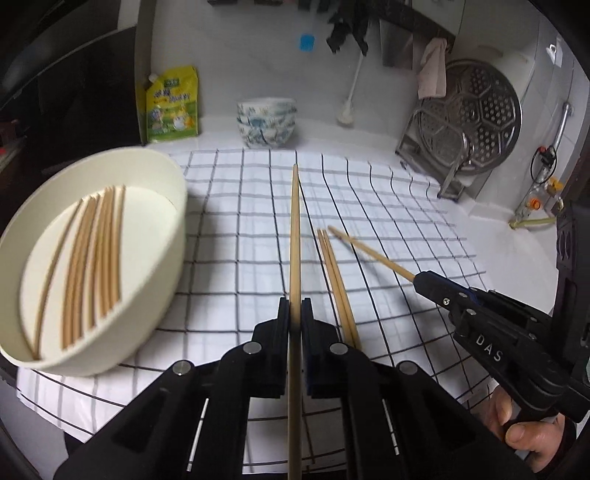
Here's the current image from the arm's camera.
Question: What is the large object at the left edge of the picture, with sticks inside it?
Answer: A cream oval bowl

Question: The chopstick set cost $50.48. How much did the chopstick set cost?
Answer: $50.48

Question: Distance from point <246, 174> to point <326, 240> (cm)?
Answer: 17.4

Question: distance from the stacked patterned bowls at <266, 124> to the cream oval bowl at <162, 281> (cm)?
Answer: 33.0

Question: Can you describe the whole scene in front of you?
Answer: I'm looking at a white counter covered with a checked cloth, with a cream bowl holding several wooden chopsticks on the left and more chopsticks lying on the cloth. My black gripper is holding one chopstick upright in the middle, and a hand with another black gripper is on the right. Behind them are a yellow-green pouch, stacked patterned bowls and a round perforated metal piece.

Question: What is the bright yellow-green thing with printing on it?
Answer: A pouch

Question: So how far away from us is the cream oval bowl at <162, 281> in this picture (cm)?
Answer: 14.5

